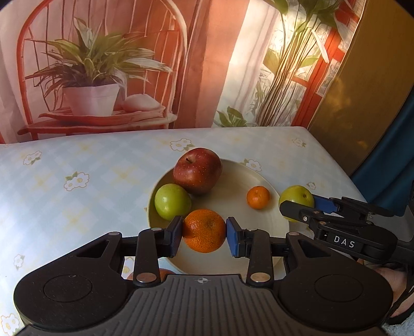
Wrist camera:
How far is the printed backdrop at (129, 64) away from pixel (76, 85)? Measure in centimetres. Format: JSON
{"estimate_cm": 13.2}
Who's closer to the camera, the cream plate at (233, 181) or the small mandarin at (258, 197)? Format: JSON
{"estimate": "small mandarin"}
Which one's nearer, the printed backdrop at (129, 64) or the pale blue checked cloth at (78, 181)? Format: JSON
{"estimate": "pale blue checked cloth"}
